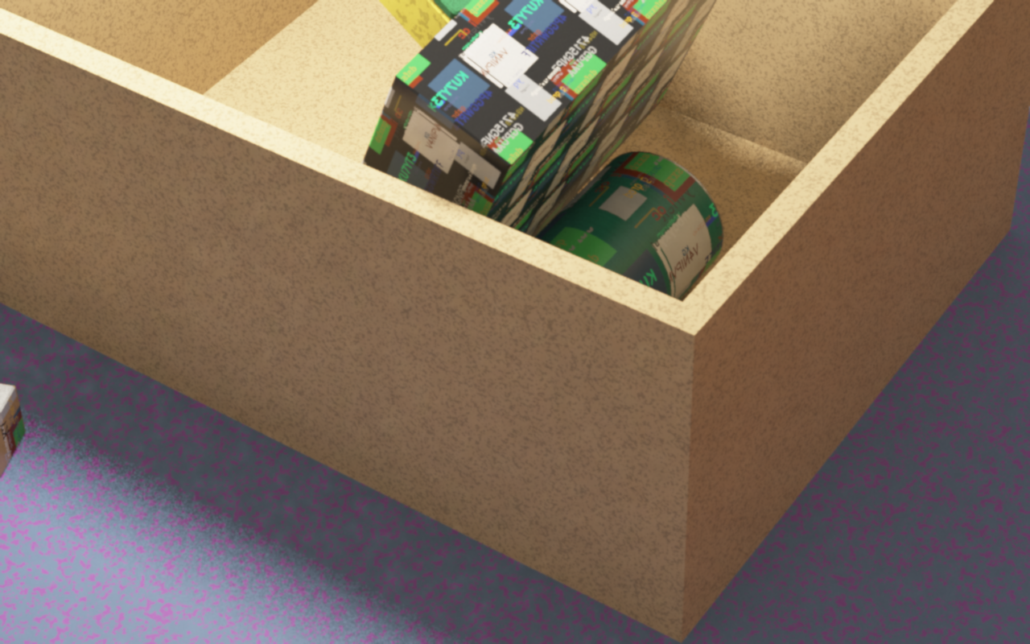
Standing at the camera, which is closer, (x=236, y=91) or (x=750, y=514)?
(x=750, y=514)

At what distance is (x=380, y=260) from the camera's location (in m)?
0.936

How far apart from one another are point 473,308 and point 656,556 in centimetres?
12.3

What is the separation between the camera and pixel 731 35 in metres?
1.162

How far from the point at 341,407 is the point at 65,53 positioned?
18.4cm

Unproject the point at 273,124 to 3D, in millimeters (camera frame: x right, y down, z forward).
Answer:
(-121, -99, 1214)

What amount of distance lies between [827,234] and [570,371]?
0.378 feet

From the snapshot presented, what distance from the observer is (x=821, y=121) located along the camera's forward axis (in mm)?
1161

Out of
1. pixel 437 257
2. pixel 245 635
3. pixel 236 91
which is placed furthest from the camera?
pixel 236 91

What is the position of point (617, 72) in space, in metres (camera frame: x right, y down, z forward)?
(0.041, -0.100, 0.970)

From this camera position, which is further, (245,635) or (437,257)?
(245,635)

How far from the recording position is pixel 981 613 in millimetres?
979

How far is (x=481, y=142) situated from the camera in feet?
2.950

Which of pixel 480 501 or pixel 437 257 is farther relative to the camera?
pixel 480 501

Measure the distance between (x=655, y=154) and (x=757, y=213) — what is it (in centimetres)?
9.1

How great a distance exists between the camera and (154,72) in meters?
1.191

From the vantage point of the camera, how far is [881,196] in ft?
3.184

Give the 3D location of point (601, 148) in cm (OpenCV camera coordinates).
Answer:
(3.9, -7.7, 108.1)

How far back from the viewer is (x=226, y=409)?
1.067 m

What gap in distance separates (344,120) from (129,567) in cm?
30.1

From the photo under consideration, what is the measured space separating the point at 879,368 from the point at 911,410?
0.080 feet

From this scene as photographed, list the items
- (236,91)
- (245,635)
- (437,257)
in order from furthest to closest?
(236,91) > (245,635) > (437,257)

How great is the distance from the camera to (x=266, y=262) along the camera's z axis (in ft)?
3.219
